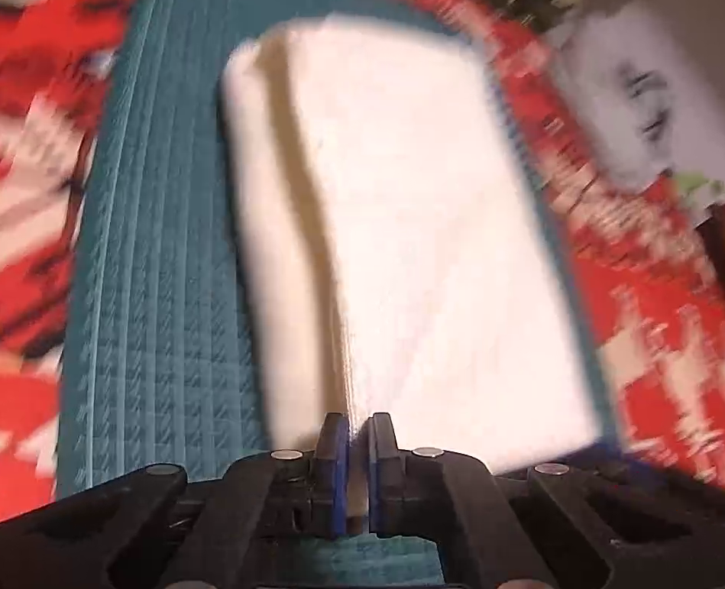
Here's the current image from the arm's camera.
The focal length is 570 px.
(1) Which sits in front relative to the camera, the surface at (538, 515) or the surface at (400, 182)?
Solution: surface at (538, 515)
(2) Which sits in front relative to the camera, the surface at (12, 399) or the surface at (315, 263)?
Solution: surface at (12, 399)
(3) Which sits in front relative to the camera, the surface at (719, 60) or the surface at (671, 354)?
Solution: surface at (671, 354)
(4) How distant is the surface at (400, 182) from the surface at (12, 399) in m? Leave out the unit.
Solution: 0.155
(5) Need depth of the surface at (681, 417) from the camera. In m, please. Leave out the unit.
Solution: 0.362
